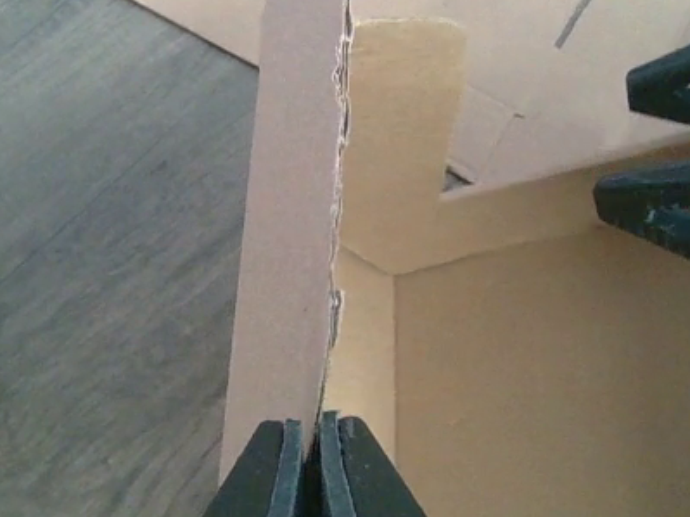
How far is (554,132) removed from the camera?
42.0 cm

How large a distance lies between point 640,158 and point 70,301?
0.298 meters

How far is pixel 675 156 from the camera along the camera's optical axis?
0.256 m

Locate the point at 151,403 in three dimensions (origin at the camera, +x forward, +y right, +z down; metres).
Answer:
(0.360, -0.103, 0.077)

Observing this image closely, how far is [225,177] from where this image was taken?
406 millimetres

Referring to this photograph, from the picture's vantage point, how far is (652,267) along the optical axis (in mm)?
260

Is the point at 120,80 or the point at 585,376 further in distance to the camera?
the point at 120,80

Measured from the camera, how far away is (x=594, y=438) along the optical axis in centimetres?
25.7

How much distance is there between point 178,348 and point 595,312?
0.704 ft

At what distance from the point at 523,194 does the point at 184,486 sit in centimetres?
22.0

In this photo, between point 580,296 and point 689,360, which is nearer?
point 689,360

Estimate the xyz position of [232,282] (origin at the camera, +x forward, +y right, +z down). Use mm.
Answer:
(384, -64, 13)

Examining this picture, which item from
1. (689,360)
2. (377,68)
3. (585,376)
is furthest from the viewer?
(585,376)

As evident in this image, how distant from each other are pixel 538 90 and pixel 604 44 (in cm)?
6.1

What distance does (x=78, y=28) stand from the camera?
17.20 inches

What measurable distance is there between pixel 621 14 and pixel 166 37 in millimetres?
307

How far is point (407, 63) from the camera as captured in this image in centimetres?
21.2

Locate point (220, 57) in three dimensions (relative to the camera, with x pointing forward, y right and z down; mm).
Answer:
(433, -82, -132)

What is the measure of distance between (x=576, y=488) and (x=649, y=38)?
0.322 meters

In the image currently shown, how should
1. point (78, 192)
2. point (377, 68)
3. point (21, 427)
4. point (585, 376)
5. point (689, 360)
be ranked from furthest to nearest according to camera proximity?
1. point (78, 192)
2. point (21, 427)
3. point (585, 376)
4. point (689, 360)
5. point (377, 68)

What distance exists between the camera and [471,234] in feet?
1.063

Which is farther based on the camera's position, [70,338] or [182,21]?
[182,21]

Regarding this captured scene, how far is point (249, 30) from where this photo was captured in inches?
17.27
